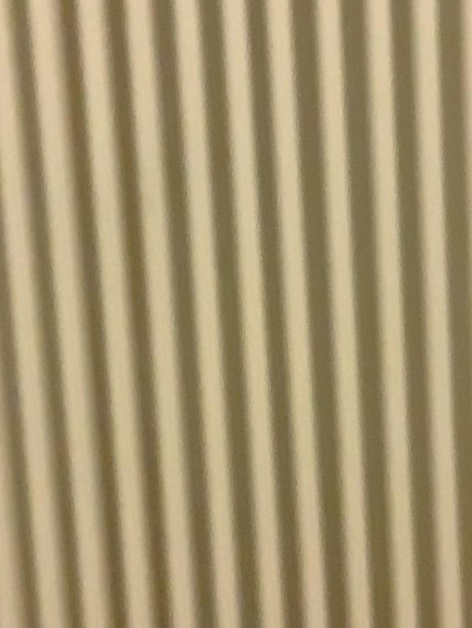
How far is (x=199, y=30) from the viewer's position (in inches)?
48.0

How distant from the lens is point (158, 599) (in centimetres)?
138

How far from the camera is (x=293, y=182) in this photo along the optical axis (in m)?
1.31

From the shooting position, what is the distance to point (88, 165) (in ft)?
4.24

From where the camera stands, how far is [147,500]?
1.33 meters

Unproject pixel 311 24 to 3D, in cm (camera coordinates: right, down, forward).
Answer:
(7, -28, 125)

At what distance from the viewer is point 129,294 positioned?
1.33 metres

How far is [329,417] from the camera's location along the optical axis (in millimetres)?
1292

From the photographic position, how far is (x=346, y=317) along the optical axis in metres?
1.26

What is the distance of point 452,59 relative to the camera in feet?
4.30
